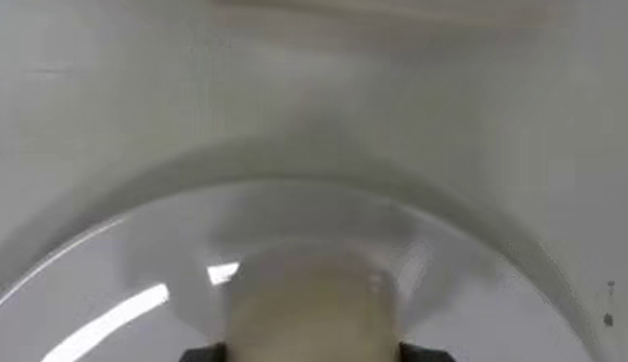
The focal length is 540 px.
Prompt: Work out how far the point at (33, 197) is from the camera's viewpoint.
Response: 22.7 centimetres

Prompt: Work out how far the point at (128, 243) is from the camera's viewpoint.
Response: 20.9 centimetres

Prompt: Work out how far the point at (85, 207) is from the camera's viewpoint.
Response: 23.0 centimetres

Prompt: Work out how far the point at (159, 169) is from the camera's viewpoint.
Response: 23.7 centimetres

